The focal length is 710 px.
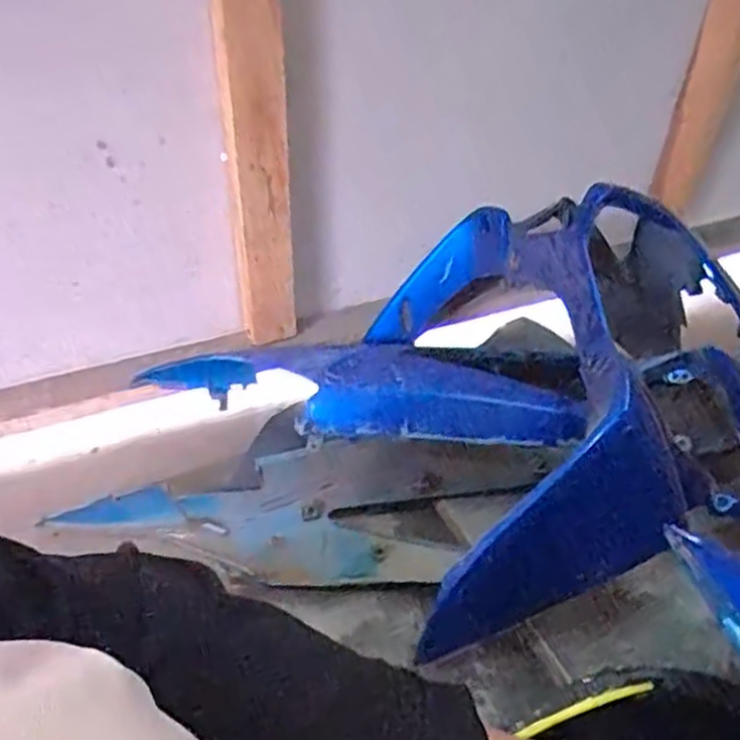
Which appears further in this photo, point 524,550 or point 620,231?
point 620,231

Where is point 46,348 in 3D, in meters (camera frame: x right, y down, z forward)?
(-0.399, -0.026, 0.882)

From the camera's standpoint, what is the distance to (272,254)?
33.21 inches

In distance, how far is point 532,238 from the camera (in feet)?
2.622

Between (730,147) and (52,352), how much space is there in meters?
1.064

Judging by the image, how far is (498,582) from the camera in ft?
2.102

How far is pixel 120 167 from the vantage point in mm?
786

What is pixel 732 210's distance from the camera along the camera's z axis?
125.7 centimetres

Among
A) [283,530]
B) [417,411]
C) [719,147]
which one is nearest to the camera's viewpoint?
[417,411]

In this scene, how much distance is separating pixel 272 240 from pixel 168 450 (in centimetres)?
32.6

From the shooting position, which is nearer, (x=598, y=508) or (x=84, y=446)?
(x=598, y=508)

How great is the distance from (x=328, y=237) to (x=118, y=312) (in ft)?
1.716

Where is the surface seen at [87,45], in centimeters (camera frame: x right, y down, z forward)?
(-19.3, -22.1, 48.8)

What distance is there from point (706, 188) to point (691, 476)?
0.747m

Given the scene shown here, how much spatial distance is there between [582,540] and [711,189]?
826mm

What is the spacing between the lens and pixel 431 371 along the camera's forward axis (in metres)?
0.762

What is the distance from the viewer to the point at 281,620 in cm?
36.2

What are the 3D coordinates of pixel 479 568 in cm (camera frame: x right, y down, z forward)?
(9.8, 17.6, 63.5)

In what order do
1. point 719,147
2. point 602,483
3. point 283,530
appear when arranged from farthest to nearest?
point 719,147 > point 283,530 > point 602,483

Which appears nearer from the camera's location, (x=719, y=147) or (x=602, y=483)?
(x=602, y=483)

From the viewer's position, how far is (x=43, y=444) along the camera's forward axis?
0.852 m

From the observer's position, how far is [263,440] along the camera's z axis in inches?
33.04

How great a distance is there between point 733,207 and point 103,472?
3.673 ft
